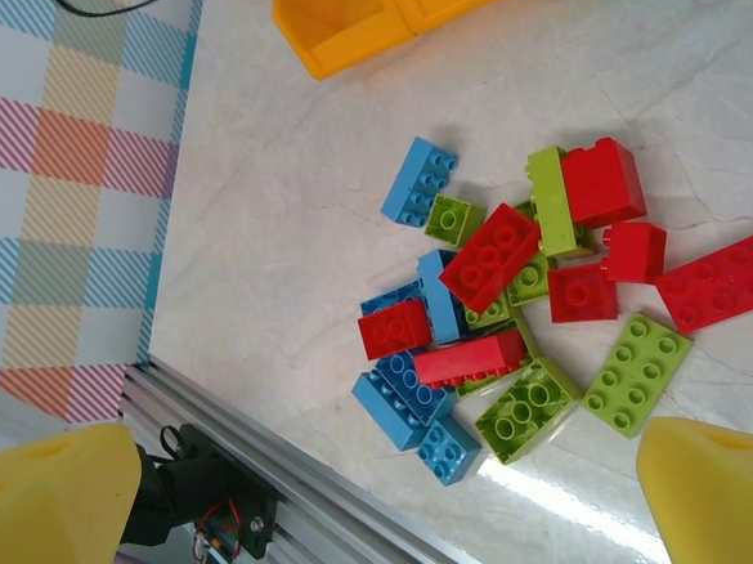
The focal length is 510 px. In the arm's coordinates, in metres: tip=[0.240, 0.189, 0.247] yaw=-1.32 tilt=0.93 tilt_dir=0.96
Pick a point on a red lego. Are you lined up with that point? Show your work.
Red lego: pixel (748, 274)
Going straight down, the gripper lands at: (683, 384)
Offset right in the image ≈ 0.037 m
Offset up in the image ≈ 0.052 m
Image right, in the arm's axes = (cos(yaw), sin(yaw)) = (cos(-1.32), sin(-1.32)) = (0.248, -0.969)
Image up, in the arm's axes = (-sin(yaw), cos(yaw)) = (0.969, 0.248)
Move = offset right × image right + offset up × image up = 0.037 × (0.248, -0.969) + 0.052 × (0.969, 0.248) = (0.060, -0.023) m
New position = tip + move = (0.240, 0.189) + (0.060, -0.023) = (0.300, 0.166) m
Distance to move = √(0.060² + (-0.023)²) = 0.064 m
Lined up (within 0.02 m)? 0.064 ≥ 0.02, so no
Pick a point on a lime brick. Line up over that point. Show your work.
Lime brick: pixel (648, 352)
Going straight down, the gripper lands at: (683, 384)
Offset right in the image ≈ -0.013 m
Offset up in the image ≈ 0.018 m
Image right, in the arm's axes = (cos(yaw), sin(yaw)) = (cos(-1.32), sin(-1.32)) = (0.248, -0.969)
Image up, in the arm's axes = (-sin(yaw), cos(yaw)) = (0.969, 0.248)
Move = offset right × image right + offset up × image up = -0.013 × (0.248, -0.969) + 0.018 × (0.969, 0.248) = (0.014, 0.017) m
New position = tip + move = (0.240, 0.189) + (0.014, 0.017) = (0.254, 0.206) m
Distance to move = √(0.014² + 0.017²) = 0.022 m
Lined up before the move (within 0.02 m)? 0.022 ≥ 0.02, so no
